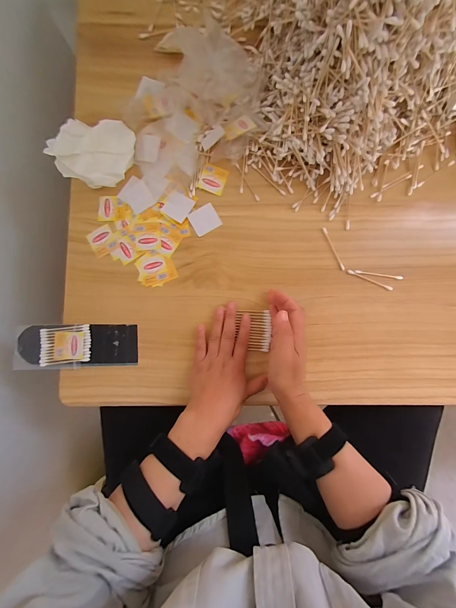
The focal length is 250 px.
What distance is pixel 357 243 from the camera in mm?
384

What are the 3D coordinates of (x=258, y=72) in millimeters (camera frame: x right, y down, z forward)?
(46, -355, 379)

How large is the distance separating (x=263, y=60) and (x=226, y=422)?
0.53m

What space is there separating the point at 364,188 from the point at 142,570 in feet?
1.74

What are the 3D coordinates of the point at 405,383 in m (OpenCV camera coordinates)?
(0.265, 0.119, 0.368)

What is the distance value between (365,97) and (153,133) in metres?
0.29

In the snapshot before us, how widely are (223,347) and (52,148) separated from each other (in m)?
0.38

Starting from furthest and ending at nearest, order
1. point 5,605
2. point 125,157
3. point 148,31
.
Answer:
point 148,31 > point 125,157 > point 5,605

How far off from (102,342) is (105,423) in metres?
0.14

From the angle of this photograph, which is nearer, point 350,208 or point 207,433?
point 207,433

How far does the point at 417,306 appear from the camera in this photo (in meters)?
0.37

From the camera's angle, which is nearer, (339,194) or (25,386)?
(339,194)

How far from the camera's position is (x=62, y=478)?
0.52 meters

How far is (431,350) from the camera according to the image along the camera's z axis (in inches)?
14.61

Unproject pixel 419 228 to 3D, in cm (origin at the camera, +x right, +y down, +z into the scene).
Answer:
(29.8, -11.8, 38.5)

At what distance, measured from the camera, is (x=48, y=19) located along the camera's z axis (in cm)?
51.9

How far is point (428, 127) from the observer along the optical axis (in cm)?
39.3

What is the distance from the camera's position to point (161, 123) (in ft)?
1.22

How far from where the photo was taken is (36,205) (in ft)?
1.73

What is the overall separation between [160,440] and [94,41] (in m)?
0.62

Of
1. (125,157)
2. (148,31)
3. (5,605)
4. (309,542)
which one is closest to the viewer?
(5,605)

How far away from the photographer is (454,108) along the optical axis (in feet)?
1.24

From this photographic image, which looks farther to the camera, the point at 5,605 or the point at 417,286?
the point at 417,286
